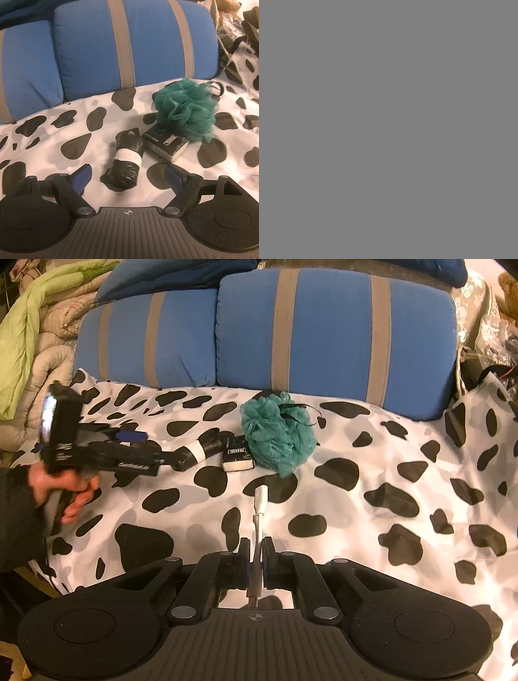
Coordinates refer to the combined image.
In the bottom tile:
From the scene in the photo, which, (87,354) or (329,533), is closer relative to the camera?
(329,533)

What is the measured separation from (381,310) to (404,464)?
0.335 metres

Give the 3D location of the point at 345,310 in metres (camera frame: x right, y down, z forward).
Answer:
(0.193, -0.373, 0.395)

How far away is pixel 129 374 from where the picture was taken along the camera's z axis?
2.117 feet

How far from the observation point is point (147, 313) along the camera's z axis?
53.4 centimetres

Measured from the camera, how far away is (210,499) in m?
0.360

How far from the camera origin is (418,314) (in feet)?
1.091

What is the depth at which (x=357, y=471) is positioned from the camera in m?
0.359

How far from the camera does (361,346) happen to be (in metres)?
0.421

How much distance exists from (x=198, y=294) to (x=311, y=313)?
0.332 m

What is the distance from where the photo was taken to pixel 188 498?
0.365 meters

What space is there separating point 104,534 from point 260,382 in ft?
1.569

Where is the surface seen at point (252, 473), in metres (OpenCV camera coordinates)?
(-0.004, -0.018, 0.392)

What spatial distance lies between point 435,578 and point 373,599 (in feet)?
0.825

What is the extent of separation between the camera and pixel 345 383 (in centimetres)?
48.1

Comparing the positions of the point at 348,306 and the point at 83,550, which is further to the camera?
the point at 348,306

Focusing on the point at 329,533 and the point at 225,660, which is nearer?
the point at 225,660
